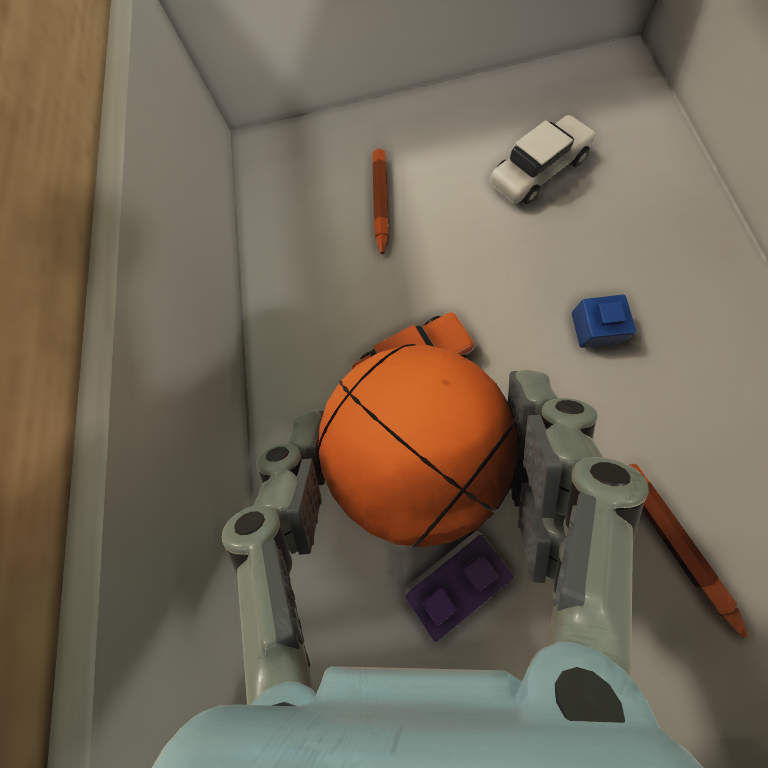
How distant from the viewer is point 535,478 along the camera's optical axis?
0.097 m

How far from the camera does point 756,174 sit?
21.0cm

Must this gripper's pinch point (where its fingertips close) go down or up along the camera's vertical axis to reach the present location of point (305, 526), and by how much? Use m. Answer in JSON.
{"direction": "down", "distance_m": 0.022}

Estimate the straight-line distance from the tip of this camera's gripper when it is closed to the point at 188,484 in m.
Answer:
0.101

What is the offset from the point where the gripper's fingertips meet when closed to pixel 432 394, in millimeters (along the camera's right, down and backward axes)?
(1, -17, 40)

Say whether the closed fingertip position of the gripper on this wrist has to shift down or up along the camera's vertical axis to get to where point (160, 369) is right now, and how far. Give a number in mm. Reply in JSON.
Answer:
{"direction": "up", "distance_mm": 26}

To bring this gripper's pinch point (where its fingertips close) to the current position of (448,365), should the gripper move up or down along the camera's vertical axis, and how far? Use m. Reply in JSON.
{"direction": "up", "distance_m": 0.026}

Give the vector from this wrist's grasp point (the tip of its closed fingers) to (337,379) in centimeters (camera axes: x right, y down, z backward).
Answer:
(-4.2, -2.3, -7.9)

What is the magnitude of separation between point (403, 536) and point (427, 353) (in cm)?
5.8

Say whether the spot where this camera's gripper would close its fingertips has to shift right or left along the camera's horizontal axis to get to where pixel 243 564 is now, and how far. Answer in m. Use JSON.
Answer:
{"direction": "left", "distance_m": 0.048}

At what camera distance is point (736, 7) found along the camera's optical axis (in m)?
0.204

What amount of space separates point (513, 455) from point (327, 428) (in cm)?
6.0

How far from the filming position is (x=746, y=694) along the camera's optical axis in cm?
16.1

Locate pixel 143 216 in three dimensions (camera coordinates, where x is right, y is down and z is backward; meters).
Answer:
(-0.107, -0.074, -0.160)

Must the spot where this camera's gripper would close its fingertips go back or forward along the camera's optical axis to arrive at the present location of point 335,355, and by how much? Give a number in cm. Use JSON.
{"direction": "forward", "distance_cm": 8.4}

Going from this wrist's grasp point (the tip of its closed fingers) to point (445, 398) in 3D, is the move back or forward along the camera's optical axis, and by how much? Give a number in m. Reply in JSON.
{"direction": "back", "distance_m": 0.040}

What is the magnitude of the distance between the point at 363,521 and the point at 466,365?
0.195 ft

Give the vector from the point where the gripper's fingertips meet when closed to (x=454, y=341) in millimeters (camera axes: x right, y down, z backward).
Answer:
(27, -44, -60)

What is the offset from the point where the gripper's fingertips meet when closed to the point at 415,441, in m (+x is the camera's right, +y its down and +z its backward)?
(-0.004, -0.004, 0.045)

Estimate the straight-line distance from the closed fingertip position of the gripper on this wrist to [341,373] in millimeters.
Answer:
93
